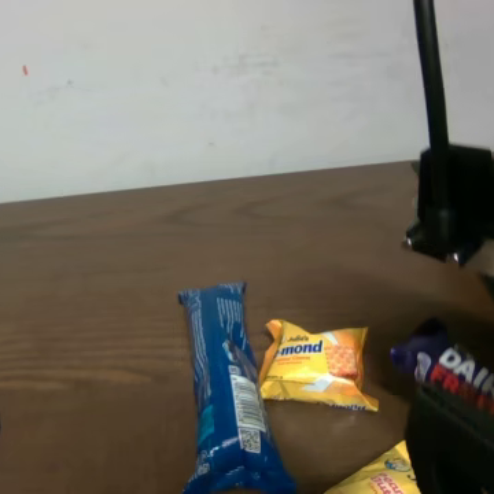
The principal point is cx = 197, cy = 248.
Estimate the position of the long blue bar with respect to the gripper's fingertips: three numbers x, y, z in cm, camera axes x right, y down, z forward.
[1.7, 4.7, 15.7]
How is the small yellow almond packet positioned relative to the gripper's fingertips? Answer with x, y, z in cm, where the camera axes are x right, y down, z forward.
[7.5, 3.9, 18.2]
